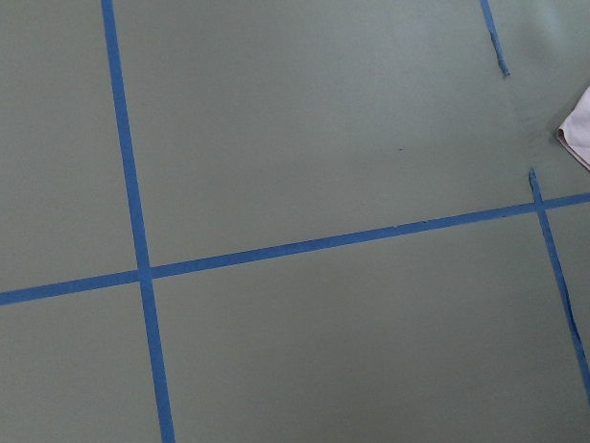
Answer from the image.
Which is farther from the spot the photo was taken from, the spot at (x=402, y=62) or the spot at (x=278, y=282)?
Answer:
the spot at (x=402, y=62)
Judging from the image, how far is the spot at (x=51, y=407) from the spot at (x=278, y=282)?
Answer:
about 204 mm
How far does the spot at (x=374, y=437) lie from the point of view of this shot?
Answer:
about 391 mm
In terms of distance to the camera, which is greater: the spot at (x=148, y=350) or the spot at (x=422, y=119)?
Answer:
the spot at (x=422, y=119)
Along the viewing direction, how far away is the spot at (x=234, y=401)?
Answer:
about 374 mm
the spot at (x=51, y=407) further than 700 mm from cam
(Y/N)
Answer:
N
